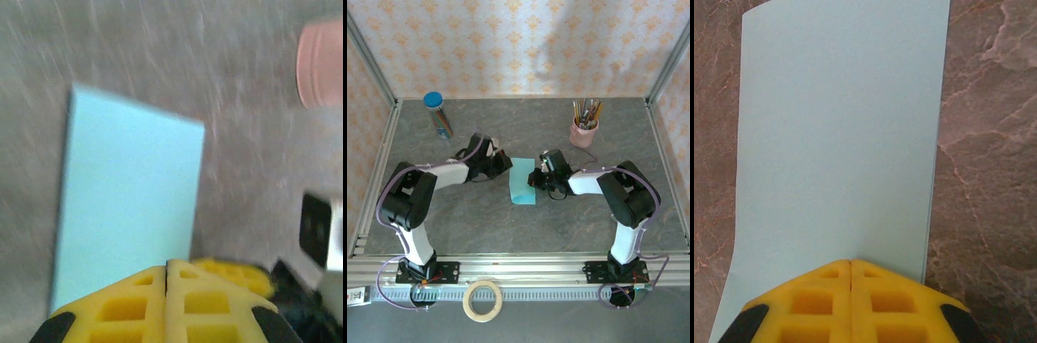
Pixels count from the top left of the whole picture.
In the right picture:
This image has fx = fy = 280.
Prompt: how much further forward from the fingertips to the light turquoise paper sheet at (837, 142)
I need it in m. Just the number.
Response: 0.020

